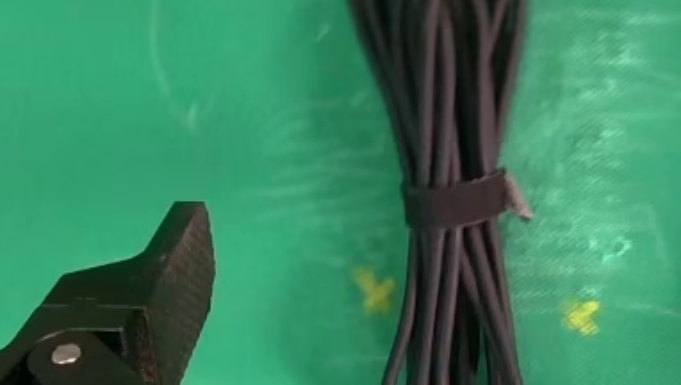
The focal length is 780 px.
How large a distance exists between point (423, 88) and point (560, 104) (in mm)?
41

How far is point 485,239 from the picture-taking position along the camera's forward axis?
0.657 ft

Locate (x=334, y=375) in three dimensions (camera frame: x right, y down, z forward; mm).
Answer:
(-1, 54, 231)

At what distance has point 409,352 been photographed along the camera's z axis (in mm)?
212

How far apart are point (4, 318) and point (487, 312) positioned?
0.478 feet

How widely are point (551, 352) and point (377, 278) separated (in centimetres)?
5.5

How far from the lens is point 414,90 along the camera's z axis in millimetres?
195

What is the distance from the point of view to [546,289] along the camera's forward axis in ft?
0.709

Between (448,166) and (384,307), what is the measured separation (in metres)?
0.051

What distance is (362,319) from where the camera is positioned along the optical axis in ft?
0.739

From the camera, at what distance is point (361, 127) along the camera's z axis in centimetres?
21.2

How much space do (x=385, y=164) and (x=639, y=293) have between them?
0.262ft

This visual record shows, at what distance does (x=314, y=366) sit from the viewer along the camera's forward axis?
0.758 ft

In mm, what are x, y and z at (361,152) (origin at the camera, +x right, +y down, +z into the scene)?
(6, -11, 214)

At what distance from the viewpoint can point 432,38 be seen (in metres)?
0.186

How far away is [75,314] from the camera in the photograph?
120mm

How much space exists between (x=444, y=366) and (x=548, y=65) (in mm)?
85

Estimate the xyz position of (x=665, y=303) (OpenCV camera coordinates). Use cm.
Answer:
(9.2, 3.1, 21.1)
